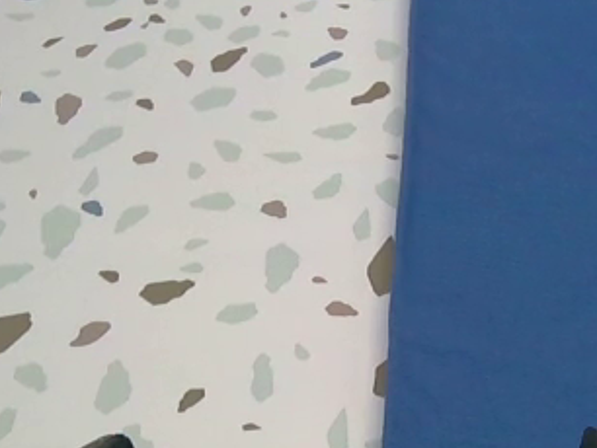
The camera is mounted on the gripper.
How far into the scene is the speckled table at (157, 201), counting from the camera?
The speckled table at (157, 201) sits about 311 mm away.
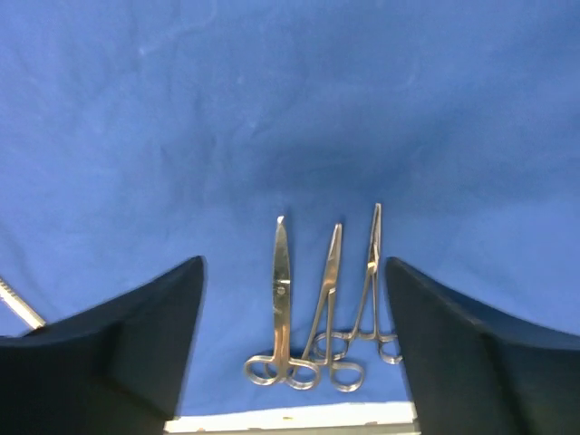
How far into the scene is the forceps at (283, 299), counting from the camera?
The forceps at (283, 299) sits about 216 mm away.
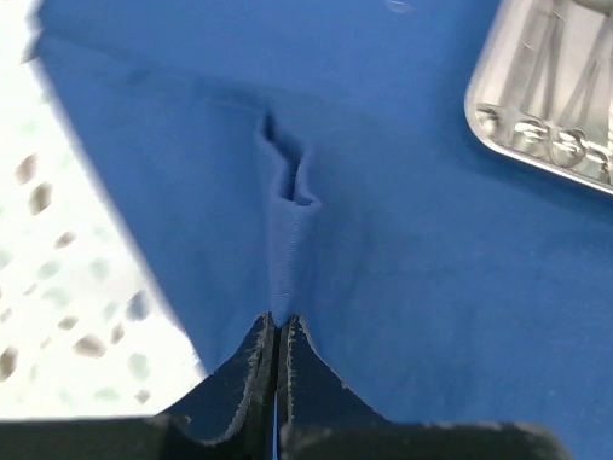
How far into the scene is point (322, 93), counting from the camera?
Point (322, 93) sits about 319 mm away.
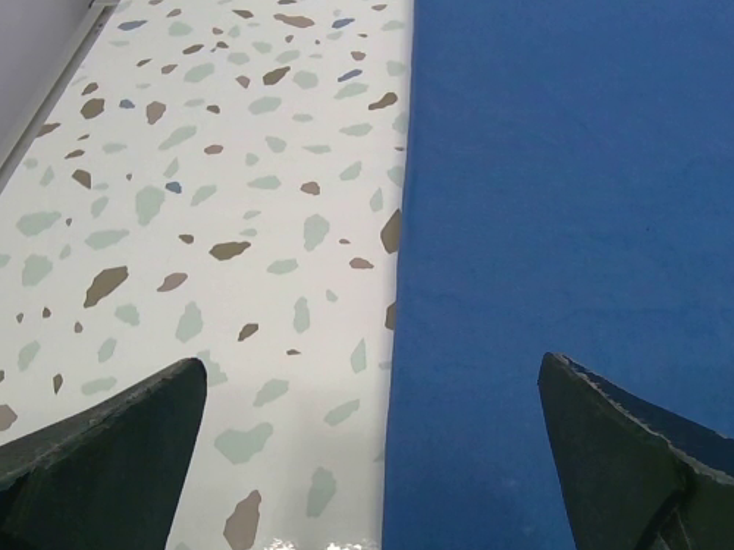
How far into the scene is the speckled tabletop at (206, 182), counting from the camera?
The speckled tabletop at (206, 182) sits about 305 mm away.
